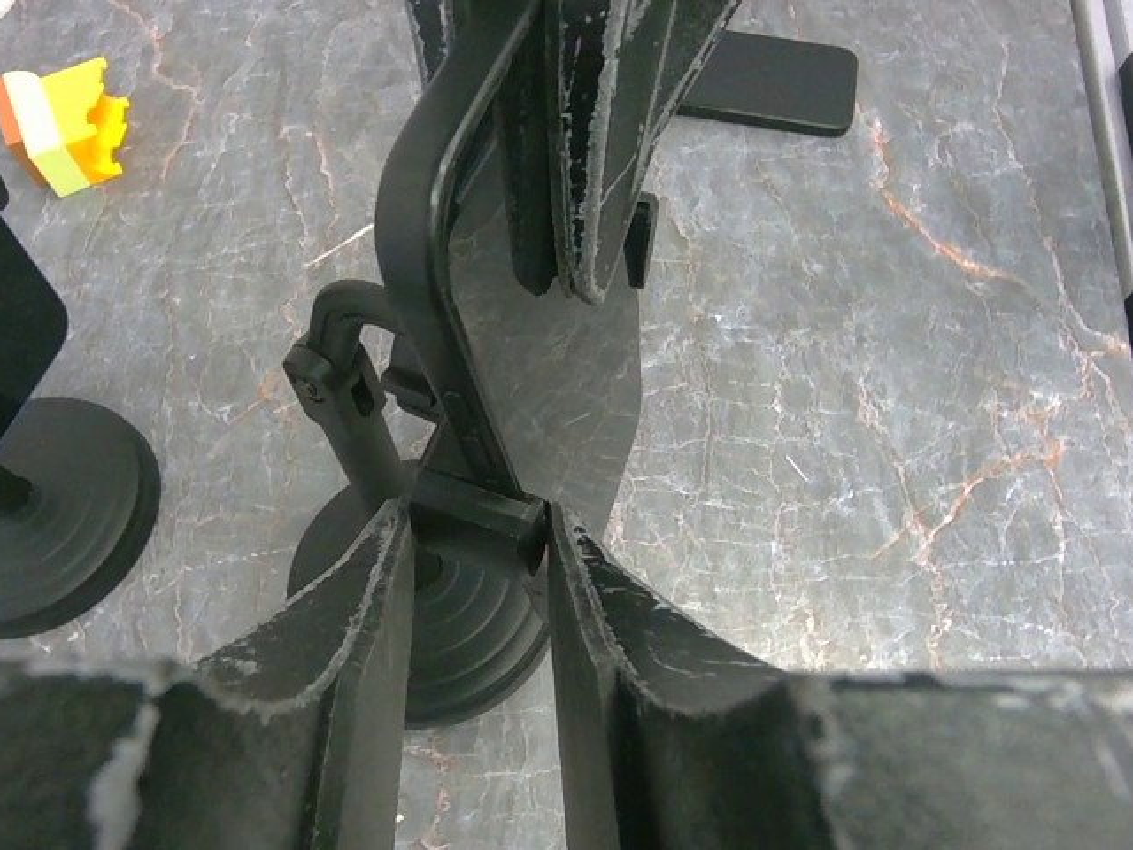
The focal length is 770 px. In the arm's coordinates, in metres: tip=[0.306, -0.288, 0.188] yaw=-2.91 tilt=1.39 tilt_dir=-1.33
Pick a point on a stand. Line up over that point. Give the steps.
Stand: at (20, 548)
Where the gripper would land: (494, 523)
Offset right in the picture ≈ -0.218 m
Offset up in the picture ≈ 0.059 m (measured parallel to the ground, though from here the point appears below the landing spot)
Picture right, in the arm's axes = (cos(yaw), sin(yaw)) = (cos(-2.91), sin(-2.91)) = (-0.973, -0.230)
Picture up, in the arm's axes = (-sin(yaw), cos(yaw)) = (0.230, -0.973)
Move = offset right × picture right + offset up × picture up = -0.218 × (-0.973, -0.230) + 0.059 × (0.230, -0.973) = (0.226, -0.007) m
Target = tip + move = (0.306, -0.288) + (0.226, -0.007) = (0.532, -0.295) m
Distance to move = √(0.226² + (-0.007)²) = 0.226 m
Already lined up (within 0.02 m)? 0.226 ≥ 0.02, so no
